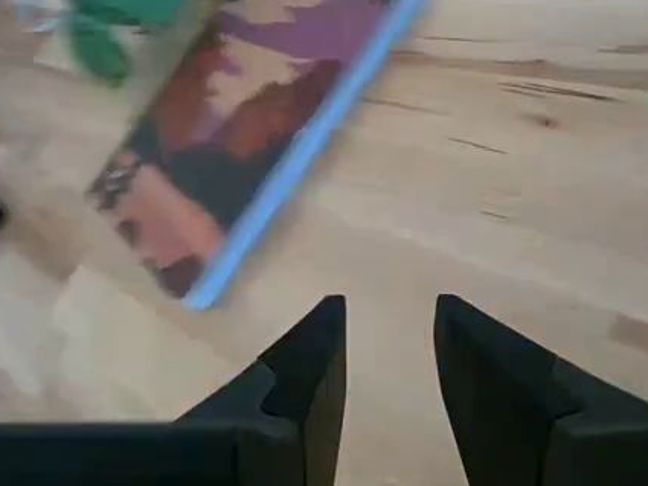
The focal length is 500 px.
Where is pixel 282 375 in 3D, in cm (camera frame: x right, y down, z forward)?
(-0.6, 1.8, 6.8)

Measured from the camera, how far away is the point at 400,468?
0.196m

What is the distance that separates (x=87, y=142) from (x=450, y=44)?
0.947 feet

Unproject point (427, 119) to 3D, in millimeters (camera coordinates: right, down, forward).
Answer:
(52, -62, 246)

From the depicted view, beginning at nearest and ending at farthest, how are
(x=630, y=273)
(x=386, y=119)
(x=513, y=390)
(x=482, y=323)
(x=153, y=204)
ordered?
(x=513, y=390) → (x=482, y=323) → (x=630, y=273) → (x=386, y=119) → (x=153, y=204)

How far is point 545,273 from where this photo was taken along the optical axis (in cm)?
19.4

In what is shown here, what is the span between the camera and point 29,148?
0.438m

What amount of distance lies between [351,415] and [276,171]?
130 millimetres

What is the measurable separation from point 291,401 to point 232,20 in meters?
0.339

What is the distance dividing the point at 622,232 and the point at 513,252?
0.136 ft

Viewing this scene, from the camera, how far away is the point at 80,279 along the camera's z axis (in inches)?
13.25

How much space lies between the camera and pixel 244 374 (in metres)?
0.070

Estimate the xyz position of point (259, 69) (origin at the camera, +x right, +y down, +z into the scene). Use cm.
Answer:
(-4.0, -10.9, 31.0)

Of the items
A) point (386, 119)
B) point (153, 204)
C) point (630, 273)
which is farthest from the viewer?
point (153, 204)

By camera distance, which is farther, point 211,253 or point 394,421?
point 211,253

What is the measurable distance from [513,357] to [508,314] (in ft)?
0.429

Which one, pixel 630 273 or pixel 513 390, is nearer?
pixel 513 390

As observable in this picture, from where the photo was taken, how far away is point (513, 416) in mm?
67

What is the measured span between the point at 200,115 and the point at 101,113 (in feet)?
0.407

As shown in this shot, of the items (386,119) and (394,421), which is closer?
(394,421)

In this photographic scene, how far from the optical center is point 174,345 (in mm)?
276

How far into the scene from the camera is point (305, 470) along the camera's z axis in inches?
2.20

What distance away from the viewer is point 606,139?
0.655 ft
